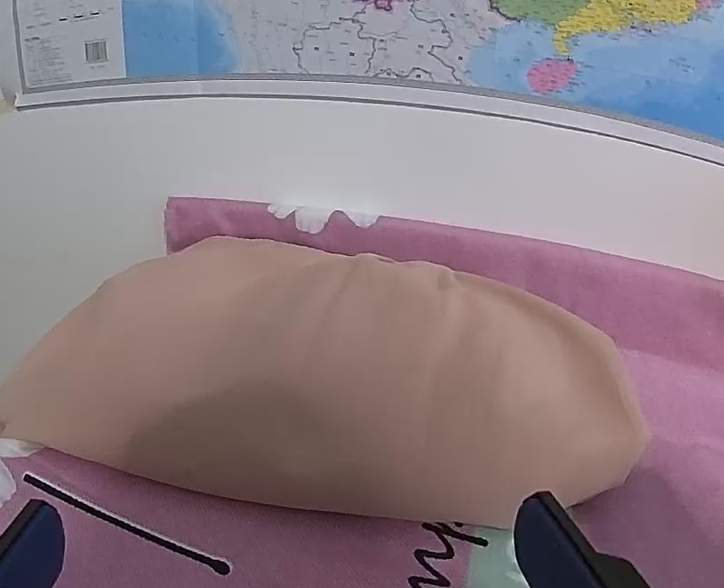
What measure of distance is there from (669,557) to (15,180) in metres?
0.674

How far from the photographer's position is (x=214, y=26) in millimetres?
421

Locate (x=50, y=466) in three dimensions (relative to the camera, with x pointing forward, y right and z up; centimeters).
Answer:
(23.7, -15.6, -8.6)

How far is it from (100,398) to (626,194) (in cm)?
39.7

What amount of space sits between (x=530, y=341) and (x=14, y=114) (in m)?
0.553

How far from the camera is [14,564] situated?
2.80 inches

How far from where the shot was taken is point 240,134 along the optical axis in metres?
0.460

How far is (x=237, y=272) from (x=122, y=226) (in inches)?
10.02

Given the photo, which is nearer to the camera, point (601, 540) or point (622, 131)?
point (601, 540)

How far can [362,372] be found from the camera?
25.6 cm

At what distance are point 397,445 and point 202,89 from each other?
359mm

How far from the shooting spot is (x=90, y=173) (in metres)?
0.507

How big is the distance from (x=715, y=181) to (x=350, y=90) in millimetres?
307

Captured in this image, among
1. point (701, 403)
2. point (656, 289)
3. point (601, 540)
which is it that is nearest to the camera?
point (601, 540)

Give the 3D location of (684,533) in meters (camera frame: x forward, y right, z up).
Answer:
(0.227, 0.168, -0.114)

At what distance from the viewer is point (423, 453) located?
236 millimetres

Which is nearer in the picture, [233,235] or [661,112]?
[661,112]

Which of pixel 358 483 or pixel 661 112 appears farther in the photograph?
pixel 661 112

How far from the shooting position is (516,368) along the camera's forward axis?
26.6 centimetres

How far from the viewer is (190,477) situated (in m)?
0.234

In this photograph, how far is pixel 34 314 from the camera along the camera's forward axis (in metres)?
0.614

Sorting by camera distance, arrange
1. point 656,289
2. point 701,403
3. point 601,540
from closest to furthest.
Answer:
1. point 601,540
2. point 701,403
3. point 656,289

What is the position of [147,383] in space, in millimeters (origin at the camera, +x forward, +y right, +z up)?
(256, -105, -43)
